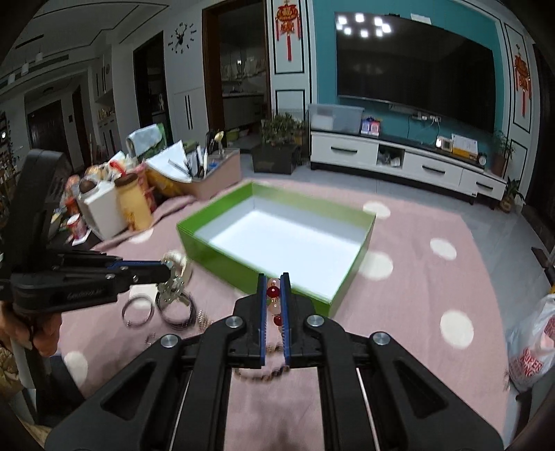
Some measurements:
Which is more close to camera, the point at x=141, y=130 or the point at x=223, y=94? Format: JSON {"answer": "point at x=141, y=130"}
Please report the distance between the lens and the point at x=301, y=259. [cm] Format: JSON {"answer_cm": 36.0}
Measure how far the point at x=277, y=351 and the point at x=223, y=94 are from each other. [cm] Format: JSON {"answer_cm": 330.4}
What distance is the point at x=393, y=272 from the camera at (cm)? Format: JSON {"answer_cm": 31.9}
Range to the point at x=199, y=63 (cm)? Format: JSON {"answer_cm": 203.4}
